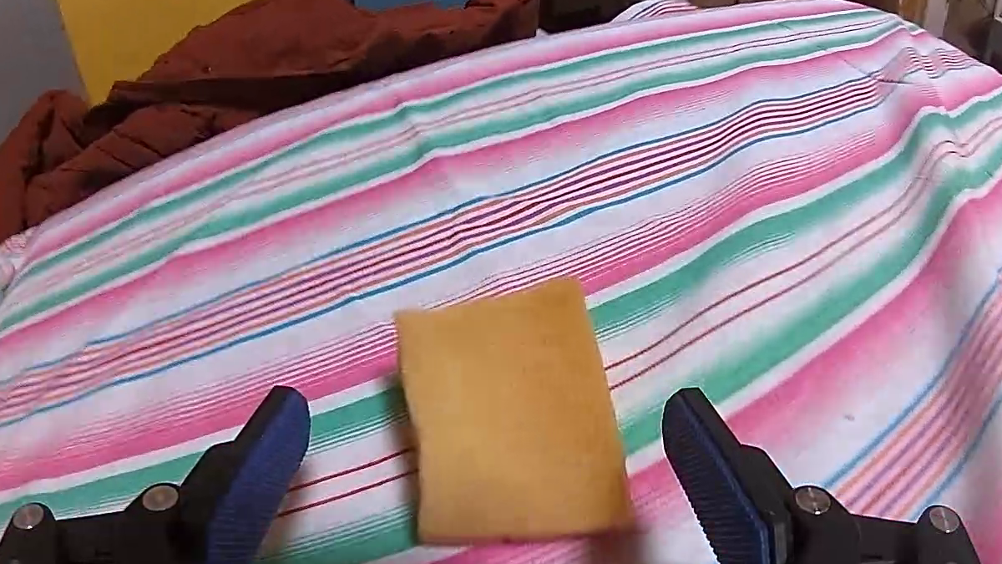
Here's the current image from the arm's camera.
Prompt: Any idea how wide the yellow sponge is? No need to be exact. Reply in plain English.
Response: Measured across, the yellow sponge comes to 5 cm.

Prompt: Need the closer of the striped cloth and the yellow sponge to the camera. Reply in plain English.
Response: Weighing the striped cloth against the yellow sponge for camera distance, the nearer is the yellow sponge.

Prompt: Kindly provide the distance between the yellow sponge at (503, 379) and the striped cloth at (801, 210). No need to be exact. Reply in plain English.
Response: The yellow sponge at (503, 379) and the striped cloth at (801, 210) are 17 cm apart.

